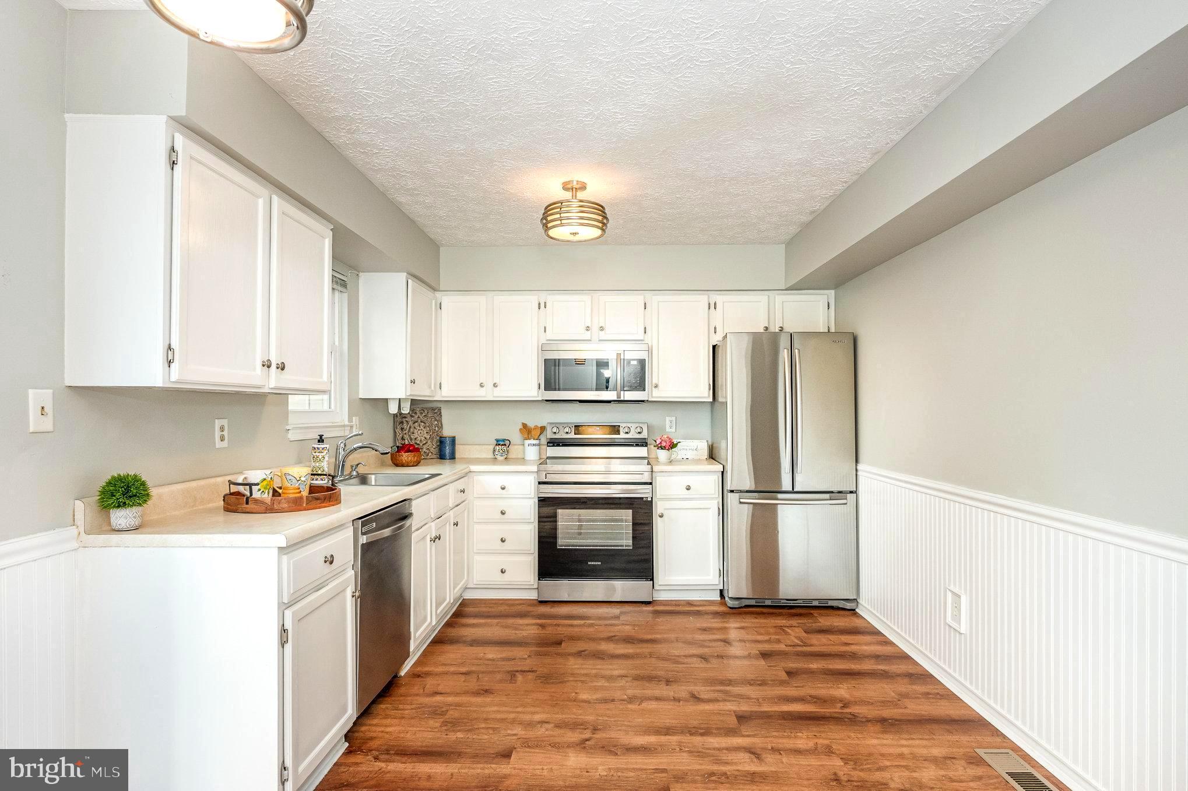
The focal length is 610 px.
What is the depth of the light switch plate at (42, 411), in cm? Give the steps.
Endpoints: (40, 389), (41, 433)
True span ≈ 12.4 cm
Apparent span = √((41 − 40)² + (433 − 389)²) = 44 px
Depth = focal length × true span ÷ apparent span = 610 × 12.4 ÷ 44 = 171.9 cm
